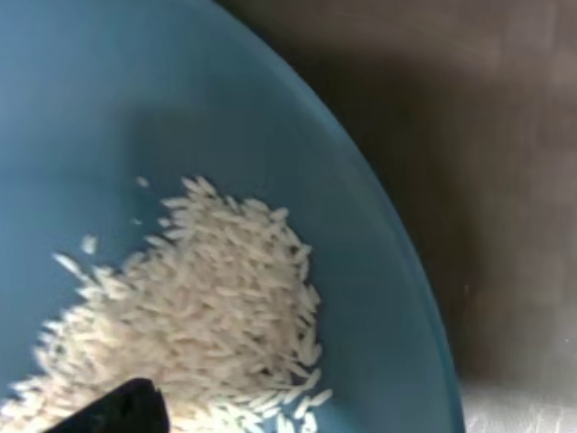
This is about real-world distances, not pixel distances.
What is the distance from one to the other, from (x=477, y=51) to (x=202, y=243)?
0.09m

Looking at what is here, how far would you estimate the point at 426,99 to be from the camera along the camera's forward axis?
0.449 ft

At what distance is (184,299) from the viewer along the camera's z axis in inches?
5.58

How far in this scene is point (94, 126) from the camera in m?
0.14

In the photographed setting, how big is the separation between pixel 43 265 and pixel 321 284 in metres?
0.07

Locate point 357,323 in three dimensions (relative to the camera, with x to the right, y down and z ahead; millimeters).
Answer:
(16, 25, 128)

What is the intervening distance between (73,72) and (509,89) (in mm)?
105

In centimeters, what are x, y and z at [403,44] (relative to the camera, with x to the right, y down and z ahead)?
(3.0, -4.4, 13.9)

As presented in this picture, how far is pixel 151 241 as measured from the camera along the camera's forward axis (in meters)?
0.15

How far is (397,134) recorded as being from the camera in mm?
138

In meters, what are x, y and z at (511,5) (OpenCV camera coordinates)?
(0.057, -0.054, 0.133)

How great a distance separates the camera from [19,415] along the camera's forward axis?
15.3 cm

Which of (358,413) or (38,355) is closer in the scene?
(358,413)

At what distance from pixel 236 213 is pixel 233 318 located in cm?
2.6

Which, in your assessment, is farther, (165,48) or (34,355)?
(34,355)

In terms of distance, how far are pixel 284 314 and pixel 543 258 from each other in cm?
6.6

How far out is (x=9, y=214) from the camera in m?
0.16

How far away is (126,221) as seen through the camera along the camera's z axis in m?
0.15

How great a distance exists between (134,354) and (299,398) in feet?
0.14

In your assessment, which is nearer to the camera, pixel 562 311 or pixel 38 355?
pixel 562 311

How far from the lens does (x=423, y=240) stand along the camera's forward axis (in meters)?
0.14
